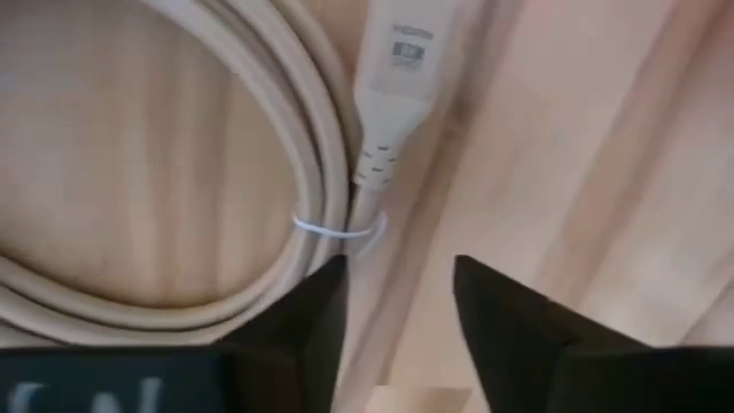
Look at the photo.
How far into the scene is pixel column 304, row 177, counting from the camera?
About 10.6 cm.
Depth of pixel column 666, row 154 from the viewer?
About 12.3 cm from the camera.
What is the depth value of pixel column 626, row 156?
Looks like 12.2 cm.
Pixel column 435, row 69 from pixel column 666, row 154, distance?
approx 9.6 cm
